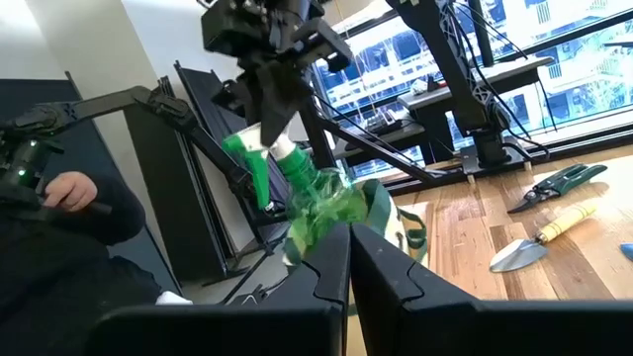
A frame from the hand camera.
estimated depth of the spot at (85, 63)	283 centimetres
estimated depth of the spot at (390, 288)	6 centimetres
estimated depth of the spot at (229, 227)	325 centimetres
estimated depth of the spot at (298, 271)	7 centimetres
estimated depth of the spot at (163, 297)	76 centimetres
estimated depth of the spot at (306, 167)	34 centimetres
distance camera to the spot at (453, 196)	65 centimetres
